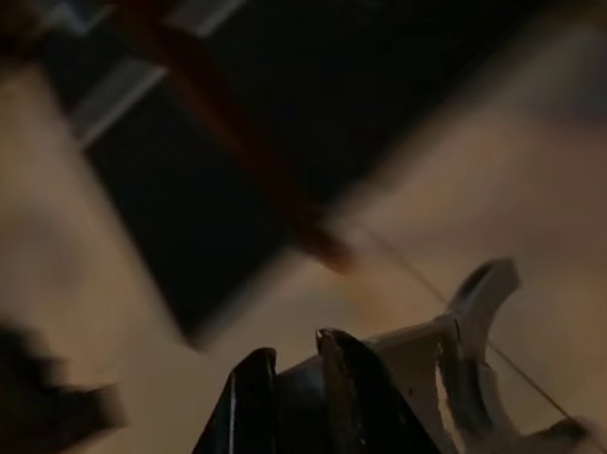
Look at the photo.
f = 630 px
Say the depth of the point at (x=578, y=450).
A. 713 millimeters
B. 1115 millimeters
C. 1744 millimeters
A. 713 millimeters
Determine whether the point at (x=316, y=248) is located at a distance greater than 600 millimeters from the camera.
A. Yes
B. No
A. Yes
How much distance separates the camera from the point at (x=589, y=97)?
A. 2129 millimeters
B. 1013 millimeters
B. 1013 millimeters
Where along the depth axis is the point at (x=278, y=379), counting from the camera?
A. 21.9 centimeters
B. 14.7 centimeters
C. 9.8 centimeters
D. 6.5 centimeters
C. 9.8 centimeters
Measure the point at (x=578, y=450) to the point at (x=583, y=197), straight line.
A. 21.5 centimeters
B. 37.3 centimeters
B. 37.3 centimeters
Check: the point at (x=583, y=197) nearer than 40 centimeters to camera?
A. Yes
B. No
B. No
